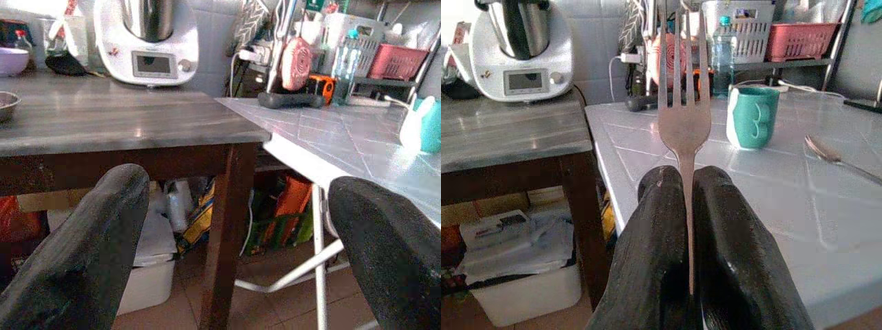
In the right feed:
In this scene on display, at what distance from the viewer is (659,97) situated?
0.126 m

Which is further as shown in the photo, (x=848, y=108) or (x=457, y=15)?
(x=457, y=15)

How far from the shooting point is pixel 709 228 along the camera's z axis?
0.067m

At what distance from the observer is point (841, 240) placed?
266 mm

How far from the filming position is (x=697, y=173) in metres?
0.098

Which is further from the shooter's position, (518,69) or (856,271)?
(518,69)

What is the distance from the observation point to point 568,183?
56.6 centimetres

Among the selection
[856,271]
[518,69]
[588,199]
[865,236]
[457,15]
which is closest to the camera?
[856,271]

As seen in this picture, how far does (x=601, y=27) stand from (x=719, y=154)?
2.867 feet

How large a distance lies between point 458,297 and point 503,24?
3.383 ft

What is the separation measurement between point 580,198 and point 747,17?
745 mm

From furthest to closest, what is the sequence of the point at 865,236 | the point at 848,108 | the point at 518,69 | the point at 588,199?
the point at 518,69 > the point at 848,108 > the point at 588,199 > the point at 865,236

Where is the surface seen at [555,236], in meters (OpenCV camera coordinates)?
(-0.368, 0.270, 0.976)

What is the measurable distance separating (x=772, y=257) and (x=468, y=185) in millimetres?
570

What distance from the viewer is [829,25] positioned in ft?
3.126

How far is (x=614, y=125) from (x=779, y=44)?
676mm

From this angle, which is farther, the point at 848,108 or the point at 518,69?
the point at 518,69

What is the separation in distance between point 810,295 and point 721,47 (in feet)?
2.389

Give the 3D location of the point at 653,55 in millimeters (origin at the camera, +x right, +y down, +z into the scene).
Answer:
(-17, -293, 774)

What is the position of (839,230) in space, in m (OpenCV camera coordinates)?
(0.183, 0.071, 0.279)

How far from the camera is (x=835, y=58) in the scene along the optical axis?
102.2cm

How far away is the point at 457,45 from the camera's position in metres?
0.916

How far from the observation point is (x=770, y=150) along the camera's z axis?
1.519 ft
